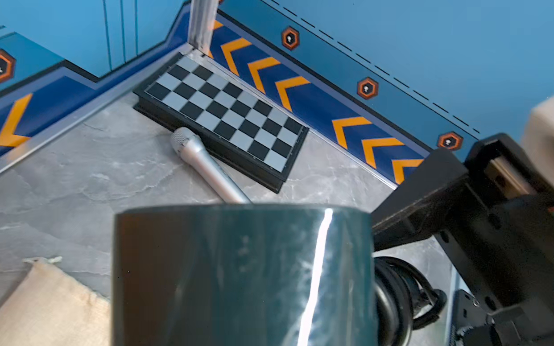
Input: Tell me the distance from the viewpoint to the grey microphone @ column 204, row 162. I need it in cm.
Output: 50.0 cm.
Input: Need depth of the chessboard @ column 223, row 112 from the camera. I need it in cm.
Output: 58.0 cm.
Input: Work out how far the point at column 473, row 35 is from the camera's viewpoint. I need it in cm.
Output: 56.6 cm.
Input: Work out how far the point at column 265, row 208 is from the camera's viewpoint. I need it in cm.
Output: 6.1 cm.
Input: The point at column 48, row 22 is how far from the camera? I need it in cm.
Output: 40.8 cm.
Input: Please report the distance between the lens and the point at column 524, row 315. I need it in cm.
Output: 15.1 cm.
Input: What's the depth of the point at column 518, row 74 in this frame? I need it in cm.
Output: 57.0 cm.
